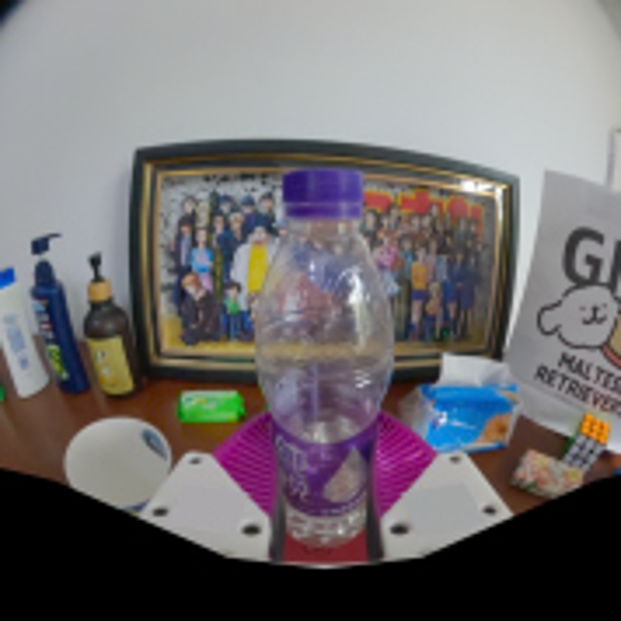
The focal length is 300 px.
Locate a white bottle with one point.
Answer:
(19, 336)

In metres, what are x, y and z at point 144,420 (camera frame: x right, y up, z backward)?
(-0.219, -0.147, -0.339)

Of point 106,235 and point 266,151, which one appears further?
point 106,235

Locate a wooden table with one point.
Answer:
(40,434)

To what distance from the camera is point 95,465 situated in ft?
0.576

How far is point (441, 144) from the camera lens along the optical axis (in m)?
0.417

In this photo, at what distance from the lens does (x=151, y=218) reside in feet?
1.223

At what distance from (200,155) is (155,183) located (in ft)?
0.255

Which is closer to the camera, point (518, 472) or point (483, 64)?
point (518, 472)

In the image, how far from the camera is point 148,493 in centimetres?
19.5

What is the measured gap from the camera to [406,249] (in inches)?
16.51

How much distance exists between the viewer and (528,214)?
1.539ft

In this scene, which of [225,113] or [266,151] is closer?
[266,151]

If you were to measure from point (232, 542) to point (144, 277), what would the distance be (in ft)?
1.330

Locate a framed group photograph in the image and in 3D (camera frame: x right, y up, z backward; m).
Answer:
(214, 252), at (-0.133, 0.077, -0.400)

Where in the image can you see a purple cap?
(322, 197)

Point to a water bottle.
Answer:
[326,350]

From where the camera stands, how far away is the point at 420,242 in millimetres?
419

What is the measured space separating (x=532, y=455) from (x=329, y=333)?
35.6 centimetres

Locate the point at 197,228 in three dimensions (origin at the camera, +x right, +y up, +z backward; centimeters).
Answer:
(-15.9, 11.2, -39.3)

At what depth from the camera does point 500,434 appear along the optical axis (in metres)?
0.299

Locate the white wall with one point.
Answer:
(319, 26)

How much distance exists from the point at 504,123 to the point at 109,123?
71.9 cm
